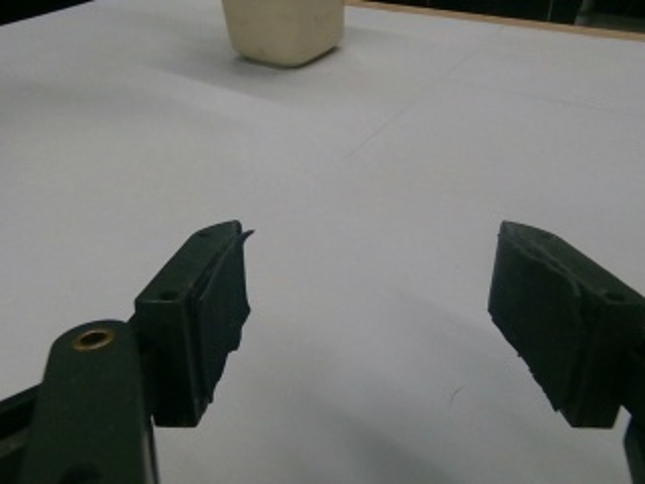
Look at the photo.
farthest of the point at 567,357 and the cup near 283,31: The cup near 283,31.
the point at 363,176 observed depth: 232 mm.
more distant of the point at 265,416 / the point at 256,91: The point at 256,91.
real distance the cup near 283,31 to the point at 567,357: 317 mm.
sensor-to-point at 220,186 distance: 233 mm.
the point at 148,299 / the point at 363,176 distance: 174 mm.
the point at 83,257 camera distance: 199 mm.
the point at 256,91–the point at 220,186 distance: 122 mm.
